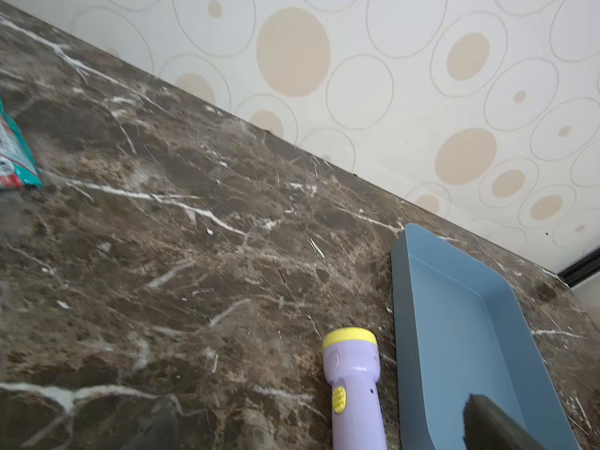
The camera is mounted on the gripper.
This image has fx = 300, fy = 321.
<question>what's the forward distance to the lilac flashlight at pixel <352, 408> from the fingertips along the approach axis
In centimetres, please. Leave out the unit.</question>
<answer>7.6</answer>
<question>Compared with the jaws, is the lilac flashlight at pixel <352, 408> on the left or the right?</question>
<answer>right</answer>
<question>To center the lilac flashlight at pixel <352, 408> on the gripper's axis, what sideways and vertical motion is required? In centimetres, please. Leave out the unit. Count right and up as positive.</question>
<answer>[2.3, -10.3]</answer>
